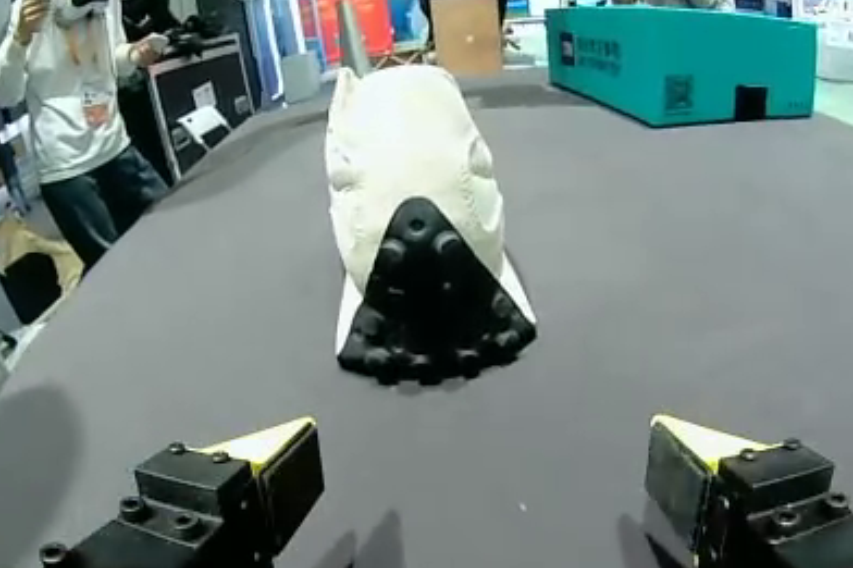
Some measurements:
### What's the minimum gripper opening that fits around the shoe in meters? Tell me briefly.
My estimate is 0.07 m.

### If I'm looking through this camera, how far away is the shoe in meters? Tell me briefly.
The shoe sits about 0.16 m away.

